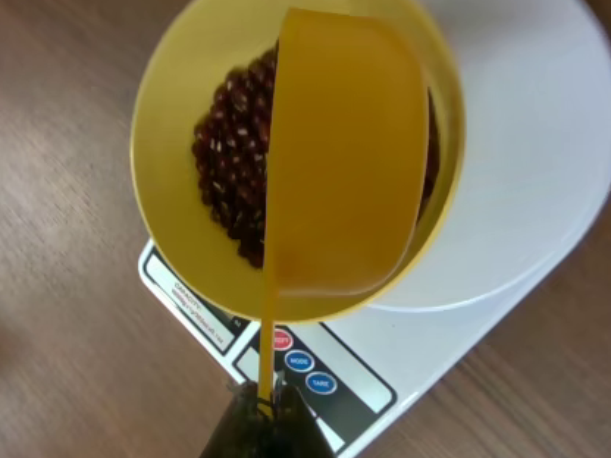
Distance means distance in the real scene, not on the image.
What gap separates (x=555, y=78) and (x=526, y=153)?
0.03 m

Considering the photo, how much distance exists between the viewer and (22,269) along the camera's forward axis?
1.038 feet

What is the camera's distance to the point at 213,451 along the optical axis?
2.57 inches

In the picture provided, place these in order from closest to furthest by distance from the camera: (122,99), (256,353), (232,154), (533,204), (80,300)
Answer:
(533,204), (232,154), (256,353), (122,99), (80,300)

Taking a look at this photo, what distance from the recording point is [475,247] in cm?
18.2

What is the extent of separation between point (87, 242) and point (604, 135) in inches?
10.82

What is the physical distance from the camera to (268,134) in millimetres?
191

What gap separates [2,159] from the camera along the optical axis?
31.7 cm

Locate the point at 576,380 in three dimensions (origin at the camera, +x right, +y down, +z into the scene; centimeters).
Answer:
(11.4, 6.4, 20.7)

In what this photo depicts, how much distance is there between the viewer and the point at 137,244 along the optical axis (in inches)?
11.07

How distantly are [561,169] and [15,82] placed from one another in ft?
1.07

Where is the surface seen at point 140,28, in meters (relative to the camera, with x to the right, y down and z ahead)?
(-0.097, -0.117, 0.272)

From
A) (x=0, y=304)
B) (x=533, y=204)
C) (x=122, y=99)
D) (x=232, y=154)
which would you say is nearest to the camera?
(x=533, y=204)

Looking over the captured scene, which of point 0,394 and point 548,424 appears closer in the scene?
point 548,424

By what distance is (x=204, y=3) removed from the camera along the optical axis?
166 mm

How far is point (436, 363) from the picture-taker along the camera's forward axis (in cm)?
20.4

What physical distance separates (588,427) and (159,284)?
213 mm

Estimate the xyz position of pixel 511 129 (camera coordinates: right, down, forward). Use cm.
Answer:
(7.3, -3.5, 17.5)

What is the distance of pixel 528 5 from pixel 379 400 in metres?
0.17

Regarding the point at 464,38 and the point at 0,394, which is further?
the point at 0,394

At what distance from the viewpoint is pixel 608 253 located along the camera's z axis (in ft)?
0.66

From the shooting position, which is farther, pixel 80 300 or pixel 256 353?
pixel 80 300
